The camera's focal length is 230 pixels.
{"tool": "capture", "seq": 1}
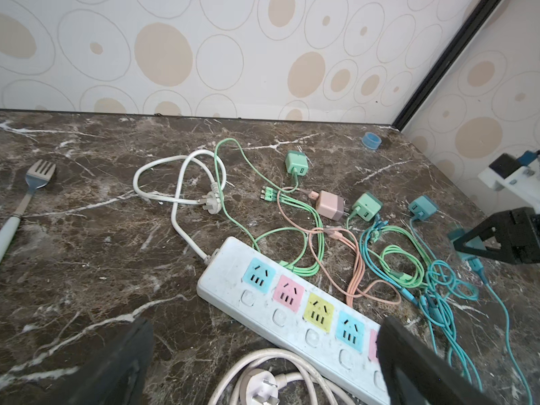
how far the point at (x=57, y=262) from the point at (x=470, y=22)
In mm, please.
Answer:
~998mm
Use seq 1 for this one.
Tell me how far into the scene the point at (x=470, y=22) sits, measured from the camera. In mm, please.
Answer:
I'd say 616mm.
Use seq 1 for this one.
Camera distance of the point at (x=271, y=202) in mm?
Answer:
410mm or so.
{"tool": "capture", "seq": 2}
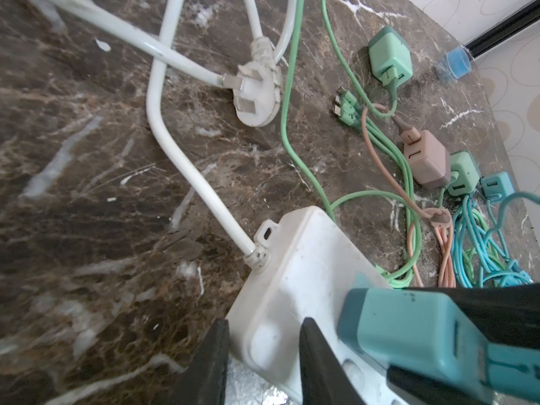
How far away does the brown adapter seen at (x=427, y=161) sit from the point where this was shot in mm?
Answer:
Looks like 230mm.
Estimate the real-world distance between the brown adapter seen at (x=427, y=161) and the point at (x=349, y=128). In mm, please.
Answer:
Estimated: 90mm.
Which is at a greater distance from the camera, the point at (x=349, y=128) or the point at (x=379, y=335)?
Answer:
The point at (x=349, y=128) is farther.
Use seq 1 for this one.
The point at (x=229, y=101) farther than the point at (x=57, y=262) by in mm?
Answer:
Depth difference is 293mm.
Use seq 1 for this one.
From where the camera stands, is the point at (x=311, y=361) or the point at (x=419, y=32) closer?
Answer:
The point at (x=311, y=361) is nearer.
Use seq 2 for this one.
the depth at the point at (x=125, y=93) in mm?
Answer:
110mm, roughly.
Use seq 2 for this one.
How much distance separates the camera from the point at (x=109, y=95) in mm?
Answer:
It's about 106mm away.
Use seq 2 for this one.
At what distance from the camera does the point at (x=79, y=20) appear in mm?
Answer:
I'd say 106mm.
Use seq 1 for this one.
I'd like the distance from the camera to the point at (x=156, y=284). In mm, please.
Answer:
About 273mm from the camera.
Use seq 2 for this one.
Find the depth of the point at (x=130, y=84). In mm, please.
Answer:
Roughly 112mm from the viewpoint.
